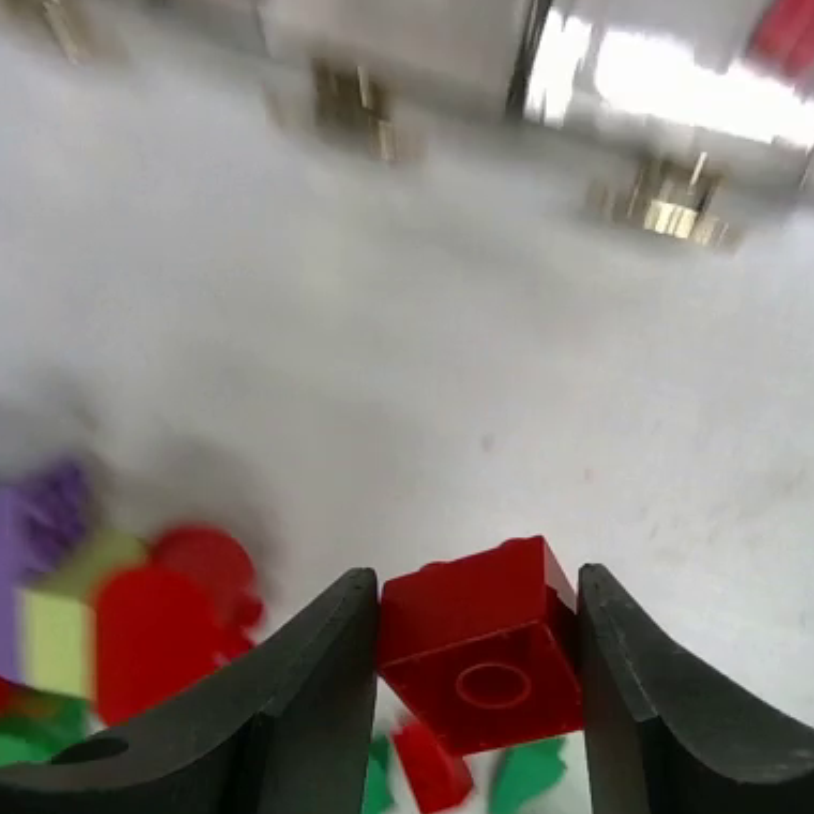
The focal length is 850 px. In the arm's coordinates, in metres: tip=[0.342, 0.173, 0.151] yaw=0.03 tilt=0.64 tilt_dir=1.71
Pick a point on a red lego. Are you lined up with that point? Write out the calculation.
Red lego: pixel (478, 628)
Where the gripper would land if lowered vertically: (480, 584)
Offset right in the image: about 0.002 m
Offset up in the image: about -0.002 m
Image right, in the arm's axes = (cos(yaw), sin(yaw)) = (cos(0.03), sin(0.03)) = (1.000, 0.030)
Image up, in the arm's axes = (-sin(yaw), cos(yaw)) = (-0.030, 1.000)
Move = offset right * image right + offset up * image up = 0.002 * (1.000, 0.030) + (-0.002) * (-0.030, 1.000) = (0.002, -0.002) m
Goal = tip + move = (0.342, 0.173) + (0.002, -0.002) = (0.344, 0.171) m
Length of the move = sqrt(0.002^2 + (-0.002)^2) = 0.003 m
Lined up (within 0.02 m)? 0.003 < 0.02, so yes
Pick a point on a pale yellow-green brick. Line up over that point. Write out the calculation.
Pale yellow-green brick: pixel (56, 609)
Where the gripper would land if lowered vertically: (480, 584)
Offset right in the image: about -0.131 m
Offset up in the image: about -0.039 m
Image right, in the arm's axes = (cos(yaw), sin(yaw)) = (cos(0.03), sin(0.03)) = (1.000, 0.030)
Image up, in the arm's axes = (-sin(yaw), cos(yaw)) = (-0.030, 1.000)
Move = offset right * image right + offset up * image up = -0.131 * (1.000, 0.030) + (-0.039) * (-0.030, 1.000) = (-0.130, -0.043) m
Goal = tip + move = (0.342, 0.173) + (-0.130, -0.043) = (0.212, 0.130) m
Length of the move = sqrt((-0.130)^2 + (-0.043)^2) = 0.137 m
Lined up to begin with (within 0.02 m)? 0.137 >= 0.02, so no
